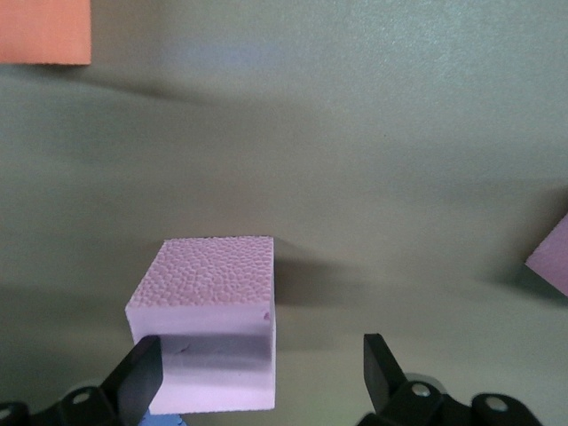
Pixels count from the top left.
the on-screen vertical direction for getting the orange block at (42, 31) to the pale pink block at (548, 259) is down
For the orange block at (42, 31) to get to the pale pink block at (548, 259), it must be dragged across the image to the right.
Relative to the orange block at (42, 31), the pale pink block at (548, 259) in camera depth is farther.
